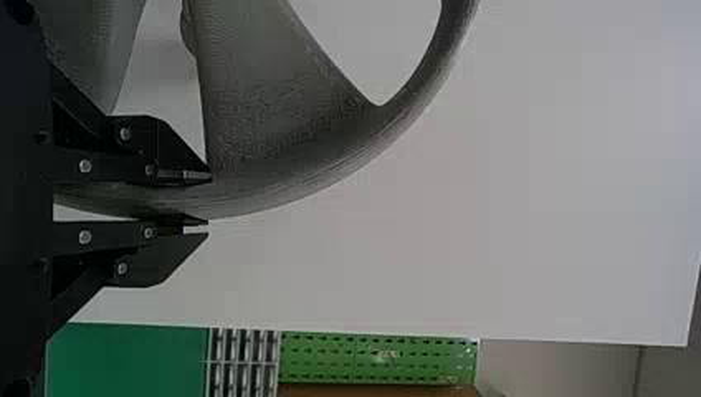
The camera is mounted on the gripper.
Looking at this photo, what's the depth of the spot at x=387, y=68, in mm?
~388 mm
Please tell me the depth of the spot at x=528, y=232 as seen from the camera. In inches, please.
~16.7 in
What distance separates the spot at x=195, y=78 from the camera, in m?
~0.373 m
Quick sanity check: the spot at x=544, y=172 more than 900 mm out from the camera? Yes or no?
no
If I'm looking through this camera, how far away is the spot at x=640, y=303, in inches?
~17.6 in
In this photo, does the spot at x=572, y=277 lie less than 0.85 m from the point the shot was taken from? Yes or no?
yes
